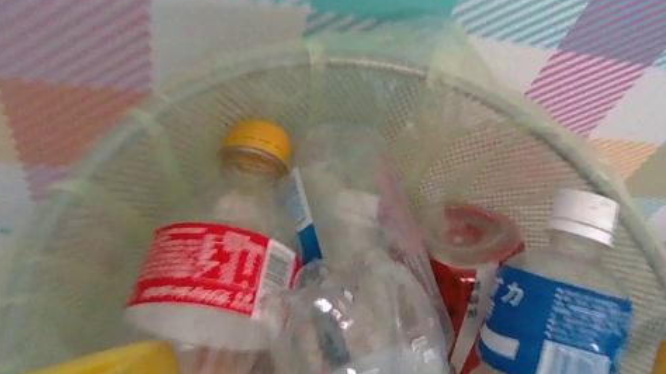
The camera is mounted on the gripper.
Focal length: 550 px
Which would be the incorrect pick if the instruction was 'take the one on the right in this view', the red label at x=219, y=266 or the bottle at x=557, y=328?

the red label

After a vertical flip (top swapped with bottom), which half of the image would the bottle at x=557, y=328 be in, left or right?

right

